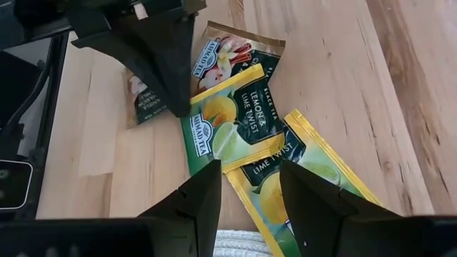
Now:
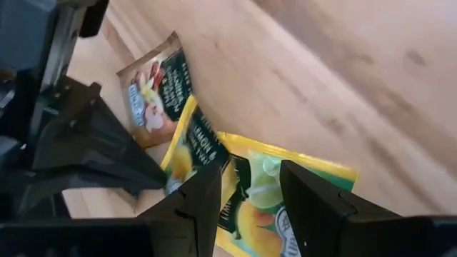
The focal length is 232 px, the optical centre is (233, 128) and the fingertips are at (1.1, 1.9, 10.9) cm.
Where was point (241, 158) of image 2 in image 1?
[299, 140]
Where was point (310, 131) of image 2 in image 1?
[364, 158]
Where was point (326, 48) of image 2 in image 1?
[413, 113]
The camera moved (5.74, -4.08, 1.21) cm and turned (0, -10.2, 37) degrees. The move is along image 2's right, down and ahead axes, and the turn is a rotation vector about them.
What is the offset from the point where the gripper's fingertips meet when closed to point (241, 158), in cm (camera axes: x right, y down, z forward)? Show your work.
Same point in image 1: (299, 140)
Lens distortion: small
Corrected for the turn = (299, 140) rotated by (0, 10.2, -37) degrees = (337, 82)
Shift in x = 337 - 241 = 96 px
Pixels from centre = 337 - 233 = 104 px
Depth = (focal length * move right - pixels from centre * move ahead) / shift = (232 * 5.74 - 104 * 1.21) / 96 = (1331.68 - 125.84) / 96 = 1205.84 / 96 = 12.6 cm
Right of the camera = (x - centre x) * depth / focal length = (241 - 233) * 12.6 / 232 = 0.4 cm
Down from the camera = (y - centre y) * depth / focal length = (158 - 128) * 12.6 / 232 = 1.6 cm
From the fingertips = (right, down, depth) - fingertips = (0.4, 1.6, 12.6) - (1.1, 1.9, 10.9) = (-0.7, -0.3, 1.7) cm
If I closed now, would that point be between the fingertips? no
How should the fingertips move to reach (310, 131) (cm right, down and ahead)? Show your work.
Same point in image 1: (364, 158)
Lens distortion: small
Corrected for the turn = (364, 158) rotated by (0, 10.2, -37) degrees = (413, 52)
Shift in x = 413 - 310 = 103 px
Pixels from centre = 413 - 233 = 180 px
Depth = (focal length * move right - pixels from centre * move ahead) / shift = (232 * 5.74 - 180 * 1.21) / 103 = (1331.68 - 217.8) / 103 = 1113.88 / 103 = 10.8 cm
Right of the camera = (x - centre x) * depth / focal length = (310 - 233) * 10.8 / 232 = 3.6 cm
Down from the camera = (y - centre y) * depth / focal length = (131 - 128) * 10.8 / 232 = 0.1 cm
From the fingertips = (right, down, depth) - fingertips = (3.6, 0.1, 10.8) - (1.1, 1.9, 10.9) = (2.5, -1.8, -0.1) cm
If I closed now, would that point be between the fingertips? maybe
